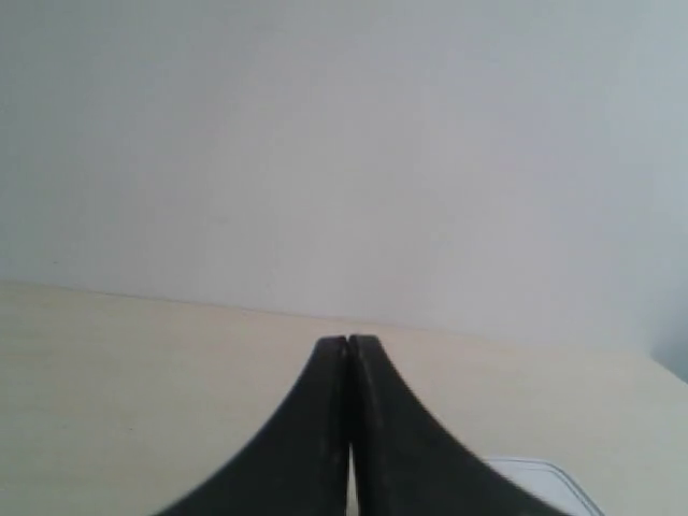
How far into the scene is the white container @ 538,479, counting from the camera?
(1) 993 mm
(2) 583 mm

(2)

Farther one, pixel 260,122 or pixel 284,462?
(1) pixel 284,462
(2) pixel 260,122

(2)

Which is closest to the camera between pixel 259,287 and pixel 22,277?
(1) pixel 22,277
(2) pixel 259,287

(1)

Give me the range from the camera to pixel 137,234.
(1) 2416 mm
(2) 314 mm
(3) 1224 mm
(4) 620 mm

(4)

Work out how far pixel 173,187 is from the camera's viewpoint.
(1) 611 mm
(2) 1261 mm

(1)

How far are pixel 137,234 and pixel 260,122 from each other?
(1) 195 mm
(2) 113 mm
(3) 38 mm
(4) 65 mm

(1)

